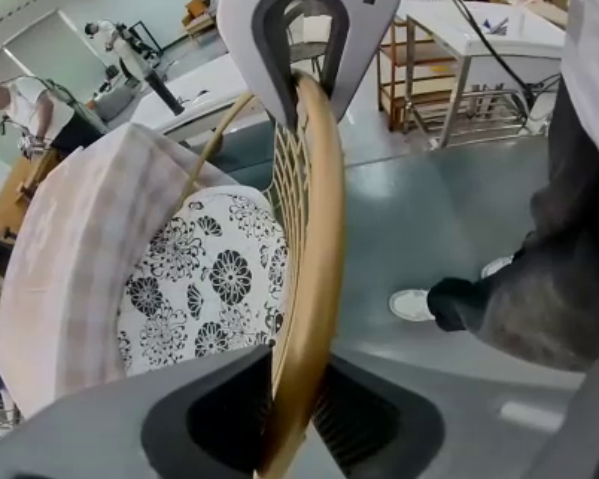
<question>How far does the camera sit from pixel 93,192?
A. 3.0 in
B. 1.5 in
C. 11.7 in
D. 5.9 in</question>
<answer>C. 11.7 in</answer>
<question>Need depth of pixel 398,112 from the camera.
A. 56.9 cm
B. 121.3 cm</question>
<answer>B. 121.3 cm</answer>
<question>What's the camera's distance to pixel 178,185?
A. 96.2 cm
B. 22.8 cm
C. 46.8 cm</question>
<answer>C. 46.8 cm</answer>
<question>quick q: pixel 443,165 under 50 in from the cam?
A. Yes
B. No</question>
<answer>A. Yes</answer>
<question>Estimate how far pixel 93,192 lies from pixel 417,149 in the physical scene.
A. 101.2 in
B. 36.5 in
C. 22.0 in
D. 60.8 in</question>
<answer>D. 60.8 in</answer>
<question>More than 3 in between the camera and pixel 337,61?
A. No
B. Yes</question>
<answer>B. Yes</answer>
